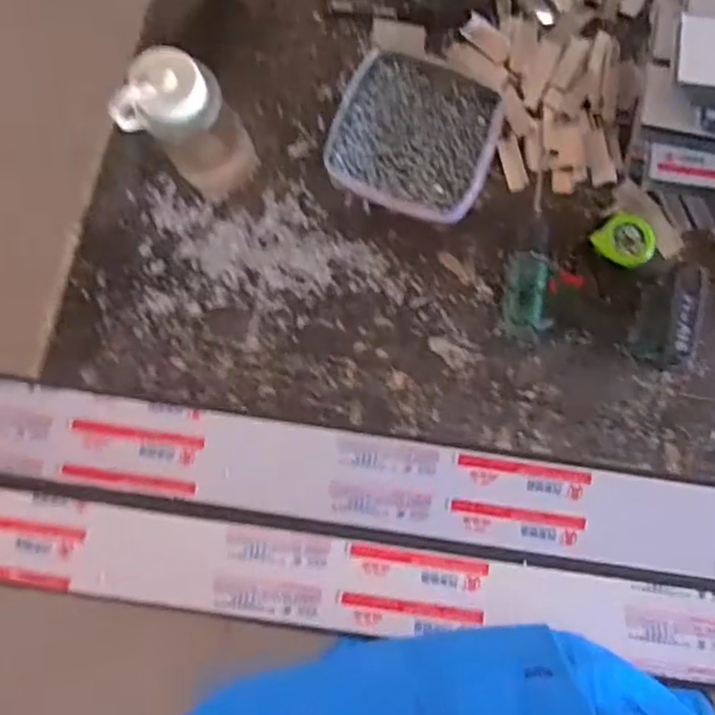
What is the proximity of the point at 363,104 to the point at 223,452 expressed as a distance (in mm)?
495

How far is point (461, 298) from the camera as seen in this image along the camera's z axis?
849 mm

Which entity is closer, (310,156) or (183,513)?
(183,513)

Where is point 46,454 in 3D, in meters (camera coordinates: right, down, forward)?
(-0.244, 0.077, 0.609)

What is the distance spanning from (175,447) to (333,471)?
127mm

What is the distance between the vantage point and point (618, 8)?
86.9 centimetres

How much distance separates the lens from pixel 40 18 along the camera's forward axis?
1337 mm

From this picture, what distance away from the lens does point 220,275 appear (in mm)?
889

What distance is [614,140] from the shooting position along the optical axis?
0.840 m

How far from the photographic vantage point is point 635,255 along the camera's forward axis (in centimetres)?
79.2

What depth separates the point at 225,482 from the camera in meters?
0.587

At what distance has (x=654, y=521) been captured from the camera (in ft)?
1.773

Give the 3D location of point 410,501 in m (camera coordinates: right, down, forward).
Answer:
(0.045, 0.115, 0.569)

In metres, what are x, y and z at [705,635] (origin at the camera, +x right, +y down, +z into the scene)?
(0.268, 0.214, 0.520)

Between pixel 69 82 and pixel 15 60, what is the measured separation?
0.095m

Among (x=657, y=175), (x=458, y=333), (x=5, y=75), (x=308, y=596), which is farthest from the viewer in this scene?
(x=5, y=75)

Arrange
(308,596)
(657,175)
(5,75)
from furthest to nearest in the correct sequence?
(5,75), (657,175), (308,596)

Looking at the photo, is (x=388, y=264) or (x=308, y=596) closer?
(x=308, y=596)

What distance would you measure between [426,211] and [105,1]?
3.039 ft

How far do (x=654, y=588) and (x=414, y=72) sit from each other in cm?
65.2

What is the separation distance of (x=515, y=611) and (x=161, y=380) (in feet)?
1.667

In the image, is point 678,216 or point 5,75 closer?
point 678,216

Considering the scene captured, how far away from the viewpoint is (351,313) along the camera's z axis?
86.2 centimetres
